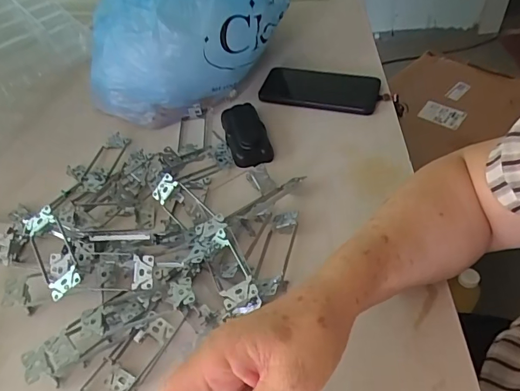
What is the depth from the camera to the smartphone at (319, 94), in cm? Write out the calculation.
Opposite edges: (264, 83), (379, 97)
Actual size parallel to the image plane ≈ 17.2 cm
Size in pixels = √((379 - 264)² + (97 - 83)²) = 116 px
Focal length ≈ 420 px
Distance = focal length × actual size / size in pixels = 420 × 17.2 / 116 = 62.3 cm
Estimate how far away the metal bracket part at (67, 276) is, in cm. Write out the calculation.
Opposite edges: (37, 213), (69, 290)
Actual size parallel to the image plane ≈ 8.6 cm
Size in pixels = √((69 - 37)² + (290 - 213)²) = 83 px
Distance = focal length × actual size / size in pixels = 420 × 8.6 / 83 = 43.5 cm
